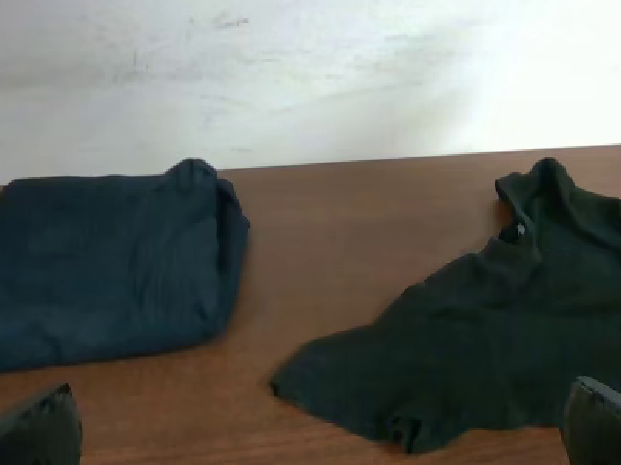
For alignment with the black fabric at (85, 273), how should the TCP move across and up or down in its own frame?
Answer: Left 17.8 cm, then down 11.9 cm
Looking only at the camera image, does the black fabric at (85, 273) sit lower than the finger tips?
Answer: No
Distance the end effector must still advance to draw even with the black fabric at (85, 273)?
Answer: About 24.7 cm
